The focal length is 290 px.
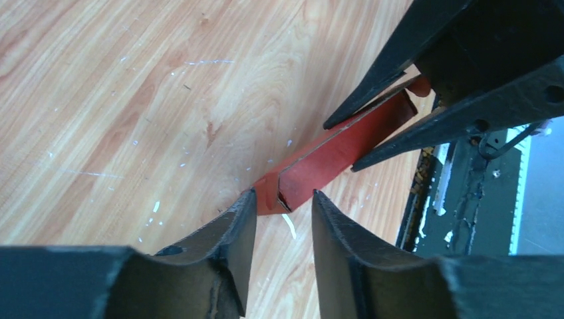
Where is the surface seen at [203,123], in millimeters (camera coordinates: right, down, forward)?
(-73, -33, 249)

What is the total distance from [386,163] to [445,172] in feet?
0.264

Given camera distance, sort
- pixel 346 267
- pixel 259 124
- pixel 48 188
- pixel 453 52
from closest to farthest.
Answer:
pixel 346 267 → pixel 453 52 → pixel 48 188 → pixel 259 124

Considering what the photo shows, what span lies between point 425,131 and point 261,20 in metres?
0.213

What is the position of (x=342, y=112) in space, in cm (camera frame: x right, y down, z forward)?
(3.5, -3.2, 18.5)

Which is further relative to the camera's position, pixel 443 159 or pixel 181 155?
pixel 443 159

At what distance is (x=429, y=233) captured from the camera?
0.972 ft

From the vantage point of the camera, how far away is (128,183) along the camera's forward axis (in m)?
0.220

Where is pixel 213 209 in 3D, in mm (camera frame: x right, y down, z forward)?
(-60, 38, 235)

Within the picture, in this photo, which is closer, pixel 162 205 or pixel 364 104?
pixel 364 104

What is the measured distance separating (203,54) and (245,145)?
9.4 centimetres

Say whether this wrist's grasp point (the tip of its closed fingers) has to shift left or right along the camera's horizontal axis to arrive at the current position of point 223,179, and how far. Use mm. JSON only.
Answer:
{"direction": "left", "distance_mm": 53}

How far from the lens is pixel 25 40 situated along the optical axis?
8.71 inches

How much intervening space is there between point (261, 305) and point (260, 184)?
0.110m

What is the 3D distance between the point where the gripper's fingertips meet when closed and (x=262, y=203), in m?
0.039

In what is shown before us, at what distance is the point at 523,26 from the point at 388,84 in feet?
0.207

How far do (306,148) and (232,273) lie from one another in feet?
0.422

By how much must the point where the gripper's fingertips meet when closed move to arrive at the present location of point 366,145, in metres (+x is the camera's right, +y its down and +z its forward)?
(0.054, -0.029, 0.042)

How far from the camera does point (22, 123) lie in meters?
0.208

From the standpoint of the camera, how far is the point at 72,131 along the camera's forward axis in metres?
0.217

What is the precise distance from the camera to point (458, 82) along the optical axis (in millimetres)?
169

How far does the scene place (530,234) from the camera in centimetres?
33.7

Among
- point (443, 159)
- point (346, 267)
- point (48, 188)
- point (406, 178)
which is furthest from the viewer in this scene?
point (443, 159)

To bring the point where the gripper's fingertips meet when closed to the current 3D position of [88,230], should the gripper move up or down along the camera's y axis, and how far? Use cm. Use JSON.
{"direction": "down", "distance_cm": 3.2}

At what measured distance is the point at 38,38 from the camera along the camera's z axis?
0.736 feet

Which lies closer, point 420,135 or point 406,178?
point 420,135

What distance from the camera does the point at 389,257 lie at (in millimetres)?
69
